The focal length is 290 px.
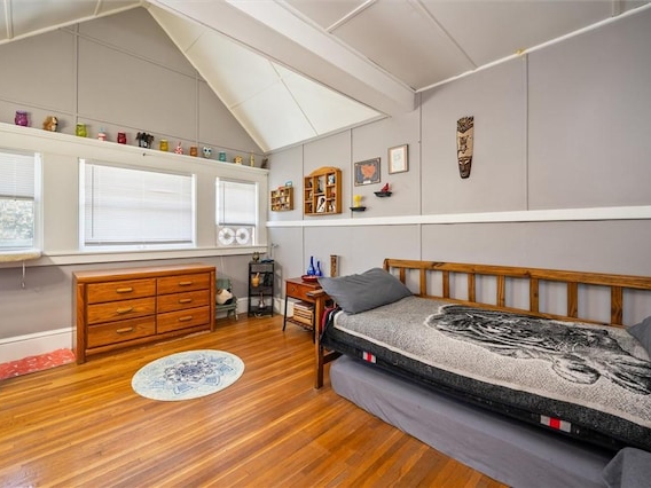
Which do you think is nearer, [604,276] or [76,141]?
[604,276]

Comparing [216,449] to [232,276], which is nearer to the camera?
[216,449]

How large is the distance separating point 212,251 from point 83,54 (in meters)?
2.54

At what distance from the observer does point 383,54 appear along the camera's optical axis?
241cm

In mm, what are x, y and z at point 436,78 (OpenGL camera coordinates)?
(995, 1511, -2731)

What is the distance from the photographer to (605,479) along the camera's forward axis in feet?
3.85

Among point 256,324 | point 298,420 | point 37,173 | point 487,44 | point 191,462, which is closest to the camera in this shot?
point 191,462

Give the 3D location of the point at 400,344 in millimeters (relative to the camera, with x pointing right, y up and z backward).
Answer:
(469, -638, -1895)

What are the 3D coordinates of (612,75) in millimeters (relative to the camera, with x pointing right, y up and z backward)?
(1878, 1113, -2040)

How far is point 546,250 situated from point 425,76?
5.84 feet

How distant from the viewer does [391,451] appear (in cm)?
169

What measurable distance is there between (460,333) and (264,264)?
2.95m

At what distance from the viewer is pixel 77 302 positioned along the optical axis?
257 centimetres

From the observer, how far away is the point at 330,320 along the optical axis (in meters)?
2.30

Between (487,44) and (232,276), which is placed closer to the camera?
(487,44)

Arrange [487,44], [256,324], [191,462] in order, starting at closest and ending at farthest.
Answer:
[191,462] < [487,44] < [256,324]

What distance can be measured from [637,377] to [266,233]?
4.08 m

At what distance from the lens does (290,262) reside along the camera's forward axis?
13.9 feet

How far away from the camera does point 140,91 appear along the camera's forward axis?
3331mm

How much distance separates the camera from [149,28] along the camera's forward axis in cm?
341

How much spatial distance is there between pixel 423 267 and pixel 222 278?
2.72 metres

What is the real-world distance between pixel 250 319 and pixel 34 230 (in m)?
2.53

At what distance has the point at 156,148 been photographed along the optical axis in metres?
3.49
